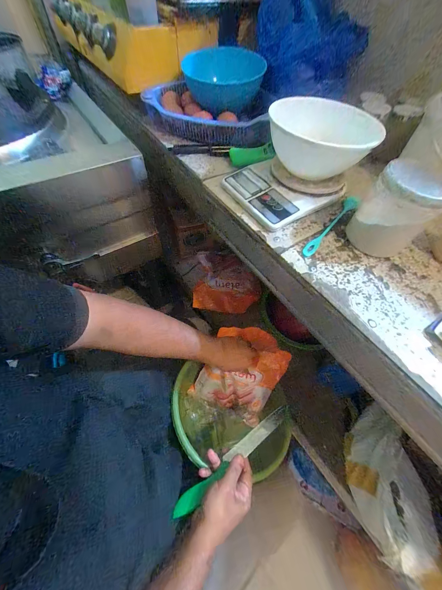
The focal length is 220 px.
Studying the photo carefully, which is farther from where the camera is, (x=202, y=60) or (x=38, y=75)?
(x=38, y=75)

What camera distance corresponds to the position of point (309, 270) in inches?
12.65

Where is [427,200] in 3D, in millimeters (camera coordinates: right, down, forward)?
(240, -109, 258)

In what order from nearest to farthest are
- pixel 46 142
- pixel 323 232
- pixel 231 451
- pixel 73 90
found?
pixel 323 232 < pixel 231 451 < pixel 46 142 < pixel 73 90

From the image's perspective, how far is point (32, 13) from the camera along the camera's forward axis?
627 mm

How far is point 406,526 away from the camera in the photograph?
37.1cm

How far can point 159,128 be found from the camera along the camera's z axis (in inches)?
19.63

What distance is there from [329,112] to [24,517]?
0.685m

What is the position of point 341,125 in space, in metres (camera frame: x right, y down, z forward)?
(0.187, -0.264, 0.346)

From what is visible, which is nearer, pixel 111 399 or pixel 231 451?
pixel 111 399

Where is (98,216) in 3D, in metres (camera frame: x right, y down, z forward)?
(-0.285, -0.184, 0.520)

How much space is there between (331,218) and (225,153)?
255mm

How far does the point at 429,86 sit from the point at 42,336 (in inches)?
30.43

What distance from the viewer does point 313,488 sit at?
696 mm

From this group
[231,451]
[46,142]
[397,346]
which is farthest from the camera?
[46,142]

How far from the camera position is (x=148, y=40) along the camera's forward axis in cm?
48.8

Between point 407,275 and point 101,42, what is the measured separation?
0.747 meters

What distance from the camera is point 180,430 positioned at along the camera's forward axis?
0.445m

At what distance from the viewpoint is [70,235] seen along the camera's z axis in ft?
1.695

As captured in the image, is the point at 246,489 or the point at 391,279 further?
the point at 246,489

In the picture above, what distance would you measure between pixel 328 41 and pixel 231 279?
61.1cm

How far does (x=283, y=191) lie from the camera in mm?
372

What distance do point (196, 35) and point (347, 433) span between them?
97.3cm
